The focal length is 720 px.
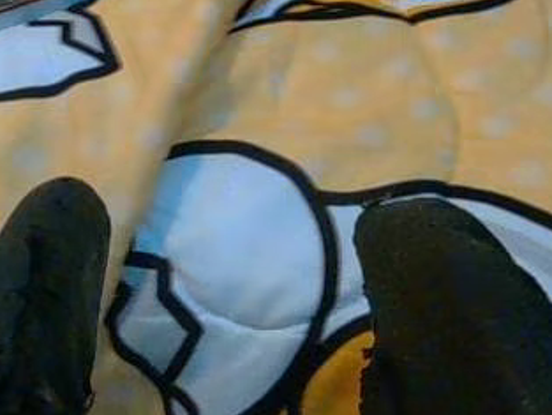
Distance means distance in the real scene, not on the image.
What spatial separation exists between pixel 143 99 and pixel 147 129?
0.014 metres

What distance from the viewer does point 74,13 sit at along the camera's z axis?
1.032 feet

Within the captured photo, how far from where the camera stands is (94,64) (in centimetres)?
28.6

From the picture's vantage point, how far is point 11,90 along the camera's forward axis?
27.9 centimetres

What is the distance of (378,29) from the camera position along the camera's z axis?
31.7 cm

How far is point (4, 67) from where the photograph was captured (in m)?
0.288

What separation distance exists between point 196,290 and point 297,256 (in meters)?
0.038

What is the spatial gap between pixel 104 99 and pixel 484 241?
0.211 m

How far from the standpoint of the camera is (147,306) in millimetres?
263

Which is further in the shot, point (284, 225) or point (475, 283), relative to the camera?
point (284, 225)

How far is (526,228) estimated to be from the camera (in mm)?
262

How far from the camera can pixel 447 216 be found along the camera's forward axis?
0.095m

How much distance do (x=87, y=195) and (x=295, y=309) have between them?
6.44 inches

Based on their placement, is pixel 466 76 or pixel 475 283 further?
pixel 466 76

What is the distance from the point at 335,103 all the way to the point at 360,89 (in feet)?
0.042

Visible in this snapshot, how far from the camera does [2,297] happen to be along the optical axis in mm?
67

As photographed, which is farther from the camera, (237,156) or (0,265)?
(237,156)

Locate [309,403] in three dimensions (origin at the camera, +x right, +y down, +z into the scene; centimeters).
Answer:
(1.0, 6.7, 25.7)

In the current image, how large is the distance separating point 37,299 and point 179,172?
203 millimetres

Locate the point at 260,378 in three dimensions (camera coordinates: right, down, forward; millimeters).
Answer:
(-7, 60, 259)

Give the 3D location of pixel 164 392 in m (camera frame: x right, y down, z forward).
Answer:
(-0.042, 0.069, 0.269)
